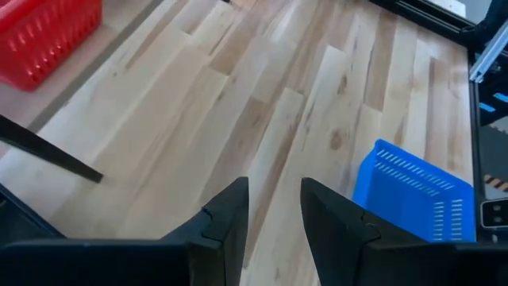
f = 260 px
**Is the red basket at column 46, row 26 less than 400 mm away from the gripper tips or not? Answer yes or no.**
yes

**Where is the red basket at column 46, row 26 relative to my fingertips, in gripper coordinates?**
147 mm to the left, 72 mm up, 85 mm forward

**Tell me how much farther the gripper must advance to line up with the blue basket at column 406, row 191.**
254 mm

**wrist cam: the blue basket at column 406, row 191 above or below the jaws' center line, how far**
147 mm down

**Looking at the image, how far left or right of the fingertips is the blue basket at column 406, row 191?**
224 mm to the right

